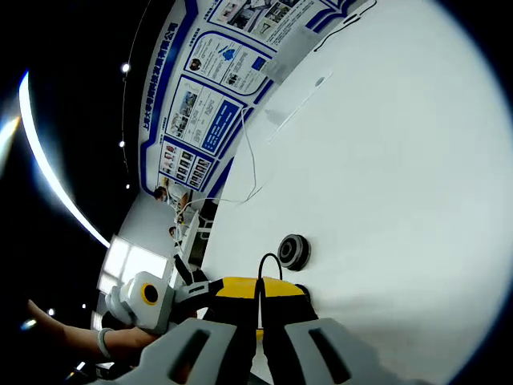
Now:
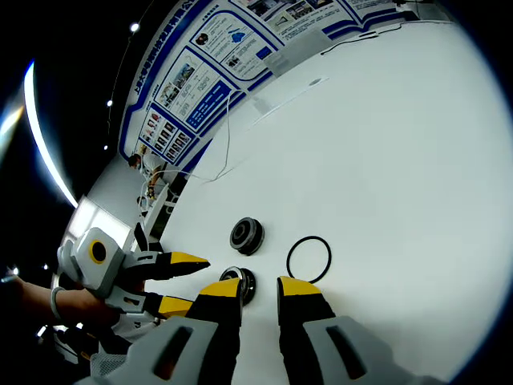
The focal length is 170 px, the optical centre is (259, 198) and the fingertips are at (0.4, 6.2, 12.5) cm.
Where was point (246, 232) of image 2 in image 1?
[293, 249]
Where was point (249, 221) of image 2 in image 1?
[294, 238]
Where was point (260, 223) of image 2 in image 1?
[304, 237]
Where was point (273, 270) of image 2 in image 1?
[323, 281]
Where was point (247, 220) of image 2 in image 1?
[291, 238]
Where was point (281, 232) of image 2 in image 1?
[326, 242]
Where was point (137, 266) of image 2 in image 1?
[189, 298]
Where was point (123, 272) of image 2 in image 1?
[176, 307]
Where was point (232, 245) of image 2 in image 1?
[280, 263]
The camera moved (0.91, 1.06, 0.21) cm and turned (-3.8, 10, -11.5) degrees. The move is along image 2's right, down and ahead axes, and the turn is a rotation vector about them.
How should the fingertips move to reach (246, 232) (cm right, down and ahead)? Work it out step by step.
In image 1: (293, 249)
Lens distortion: small
With the camera's turn undone = (293, 249) rotated by (3.8, -10, 11.5) degrees = (253, 239)
Disparity in x = 253 - 246 = 7 px, too small to triangulate
Depth by eye ~ 18.6 cm
Right of the camera = (x - centre x) * depth / focal length = (246 - 259) * 18.6 / 170 = -1.4 cm
Down from the camera = (y - centre y) * depth / focal length = (232 - 198) * 18.6 / 170 = 3.7 cm
From the fingertips = (right, down, depth) - fingertips = (-1.4, 3.7, 18.6) - (0.4, 6.2, 12.5) = (-1.8, -2.5, 6.1) cm
Would the fingertips close on that exact spot? no
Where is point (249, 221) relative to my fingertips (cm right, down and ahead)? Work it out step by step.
In image 1: (294, 238)
Lens distortion: small
With the camera's turn undone = (294, 238) rotated by (3.8, -10, 11.5) degrees = (257, 229)
Disparity in x = 257 - 249 = 8 px, too small to triangulate
Depth by eye ~ 19.4 cm
Right of the camera = (x - centre x) * depth / focal length = (249 - 259) * 19.4 / 170 = -1.1 cm
Down from the camera = (y - centre y) * depth / focal length = (221 - 198) * 19.4 / 170 = 2.6 cm
From the fingertips = (right, down, depth) - fingertips = (-1.1, 2.6, 19.4) - (0.4, 6.2, 12.5) = (-1.5, -3.6, 6.9) cm
Would the fingertips close on that exact spot? no
